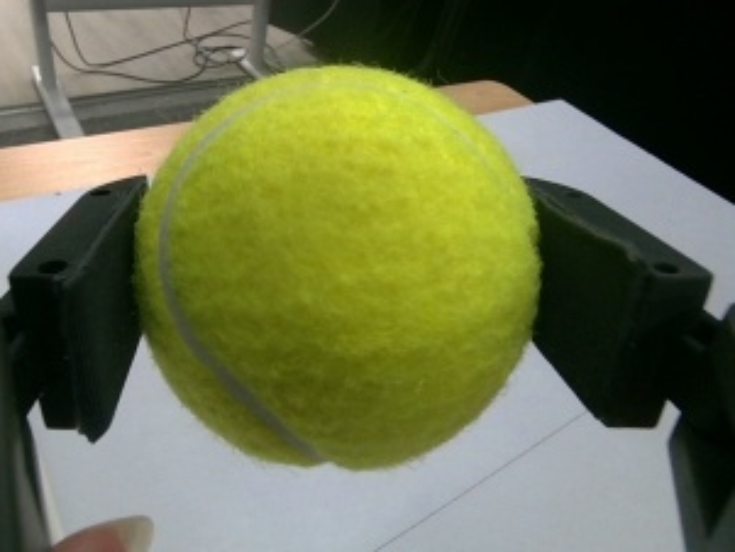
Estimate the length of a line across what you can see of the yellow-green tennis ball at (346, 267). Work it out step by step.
Physical size ~ 7.0 cm
Endpoints: (137, 267), (540, 267)
Apparent size = 540 - 137 = 403 px
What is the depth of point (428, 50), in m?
1.648
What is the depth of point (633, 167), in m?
0.563
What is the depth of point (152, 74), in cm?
202.7
